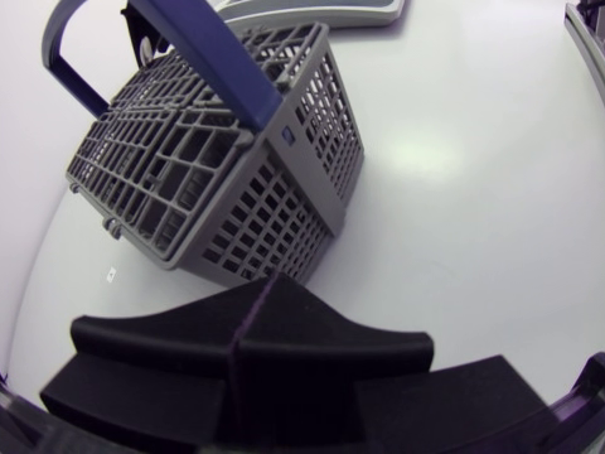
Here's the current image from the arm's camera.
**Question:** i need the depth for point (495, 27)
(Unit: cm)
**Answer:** 23.3

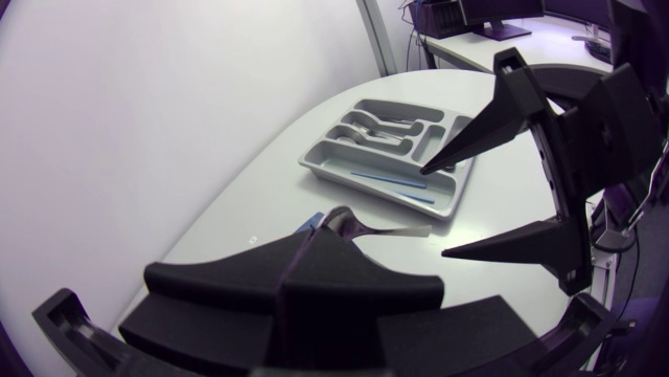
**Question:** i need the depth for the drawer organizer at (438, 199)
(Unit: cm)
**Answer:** 39.9

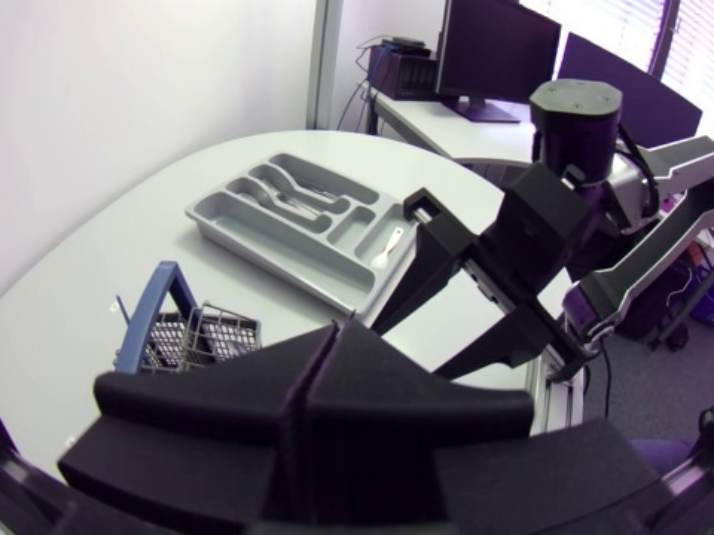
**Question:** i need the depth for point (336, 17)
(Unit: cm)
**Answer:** 73.3

